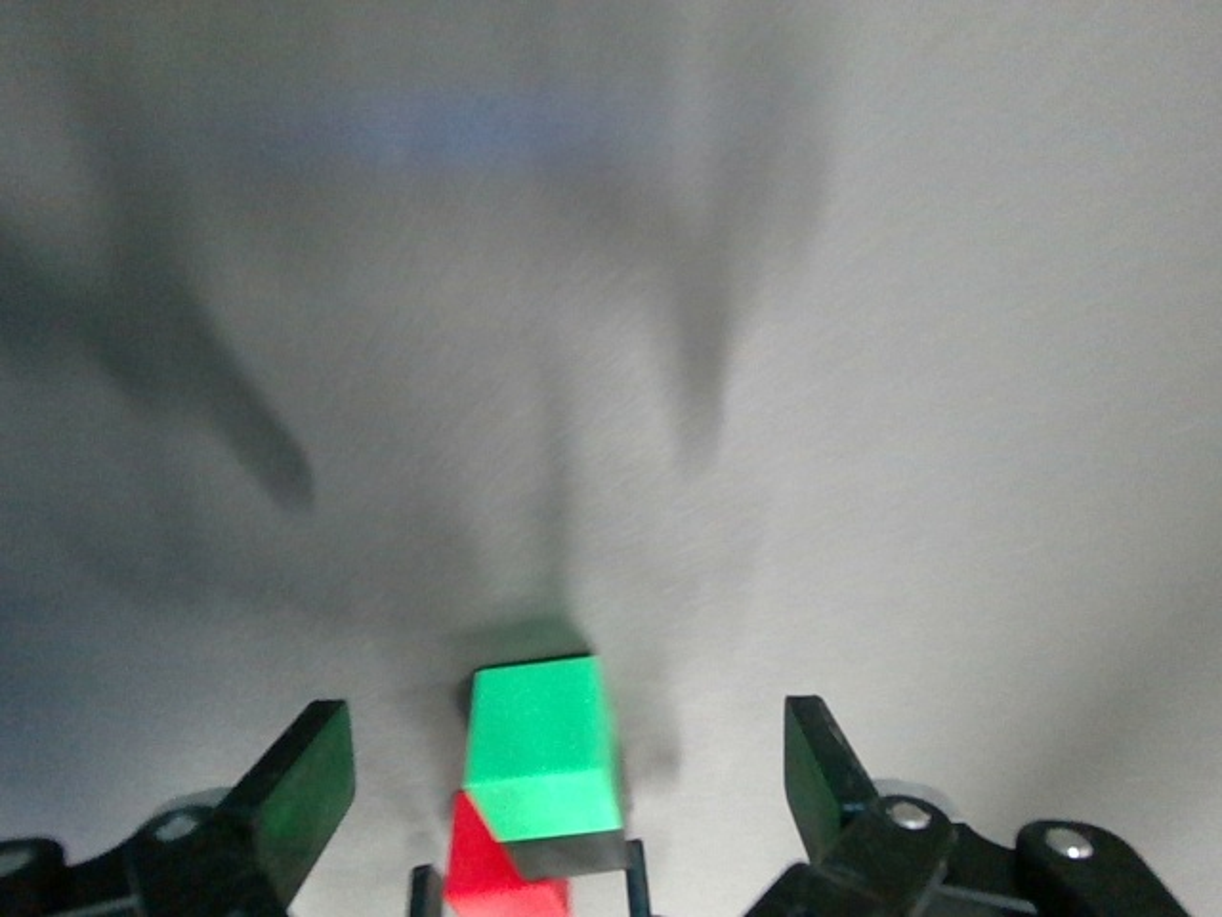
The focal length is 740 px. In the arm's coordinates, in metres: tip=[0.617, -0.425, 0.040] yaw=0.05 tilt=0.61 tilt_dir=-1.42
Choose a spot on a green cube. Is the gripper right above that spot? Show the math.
Green cube: at (545, 747)
Where the gripper would land: (565, 593)
Error right in the picture ≈ -0.007 m
Error up in the picture ≈ -0.023 m
Picture right, in the arm's axes = (cos(yaw), sin(yaw)) = (cos(0.05), sin(0.05)) = (0.999, 0.050)
Picture up, in the arm's axes = (-sin(yaw), cos(yaw)) = (-0.050, 0.999)
Move = error right · picture right + error up · picture up = -0.007 · (0.999, 0.050) + (-0.023) · (-0.050, 0.999) = (-0.006, -0.023) m
Target = tip + move = (0.617, -0.425) + (-0.006, -0.023) = (0.611, -0.448) m
Distance to move = √((-0.006)² + (-0.023)²) = 0.024 m
Lined up (within 0.02 m)? 0.024 ≥ 0.02, so no
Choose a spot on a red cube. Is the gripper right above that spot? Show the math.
Red cube: at (501, 870)
Where the gripper would land: (565, 593)
Error right in the picture ≈ -0.025 m
Error up in the picture ≈ -0.087 m
Picture right, in the arm's axes = (cos(yaw), sin(yaw)) = (cos(0.05), sin(0.05)) = (0.999, 0.050)
Picture up, in the arm's axes = (-sin(yaw), cos(yaw)) = (-0.050, 0.999)
Move = error right · picture right + error up · picture up = -0.025 · (0.999, 0.050) + (-0.087) · (-0.050, 0.999) = (-0.021, -0.088) m
Target = tip + move = (0.617, -0.425) + (-0.021, -0.088) = (0.596, -0.513) m
Distance to move = √((-0.021)² + (-0.088)²) = 0.090 m
Lined up (within 0.02 m)? 0.090 ≥ 0.02, so no
